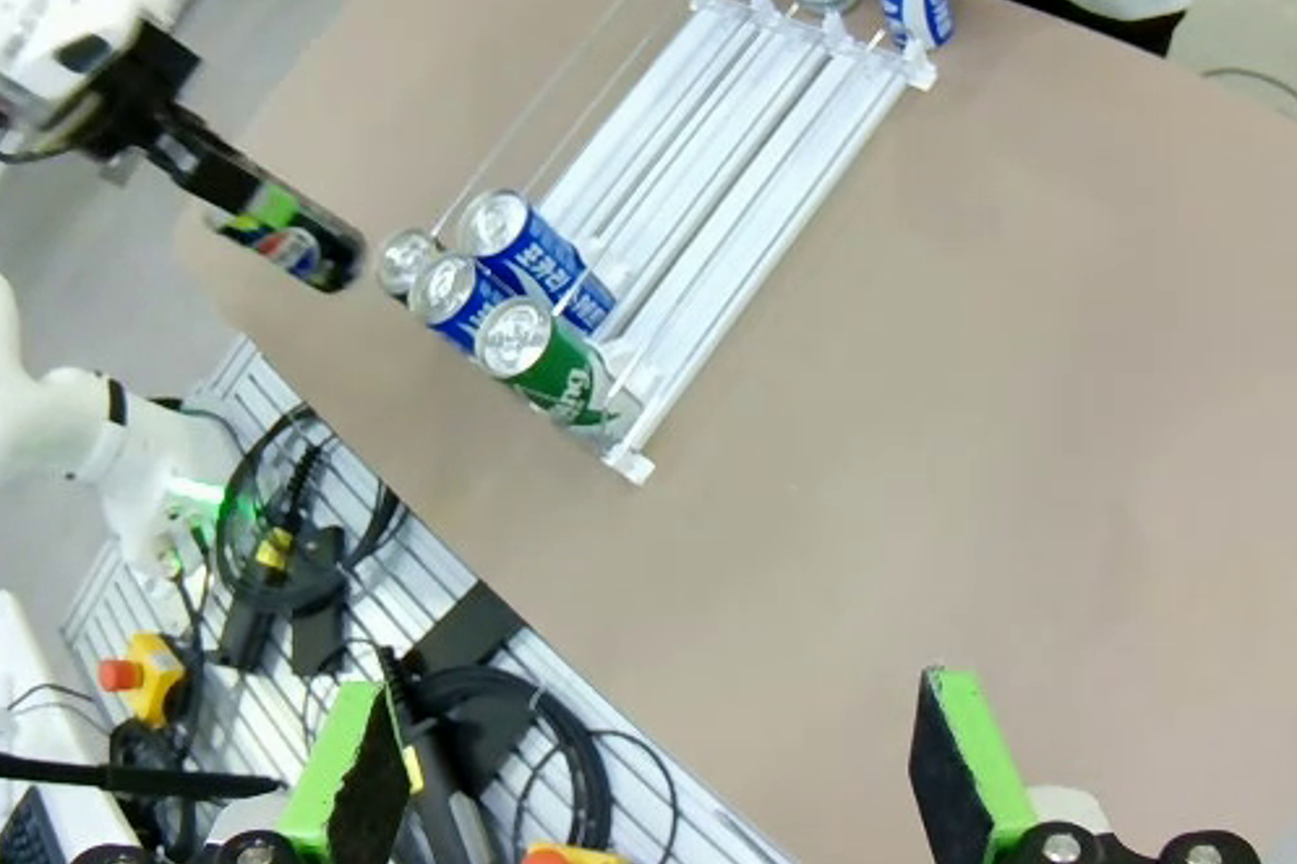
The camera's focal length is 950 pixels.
distance camera the green can located at 528,348
Maybe 546 mm.
Could you tell me whether the green can located at 528,348 would fit into a gap 20 mm wide? (Y/N)
N.
Depth reading at the can rack?
The depth is 724 mm.
